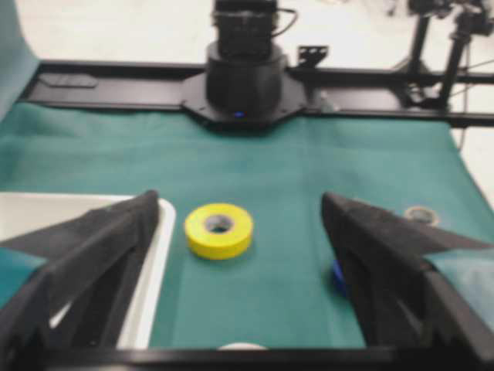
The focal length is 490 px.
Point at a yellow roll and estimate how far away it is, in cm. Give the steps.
Pixel: (218, 228)
Endpoints: (185, 231), (252, 231)
Size in the image = 252 − 185 = 67 px
Real size ≈ 7.5 cm
Depth = focal length × real size ÷ size in the image = 490 × 7.5 ÷ 67 = 54.9 cm
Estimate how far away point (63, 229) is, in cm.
12.0
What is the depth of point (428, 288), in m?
0.095
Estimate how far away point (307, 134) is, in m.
0.766
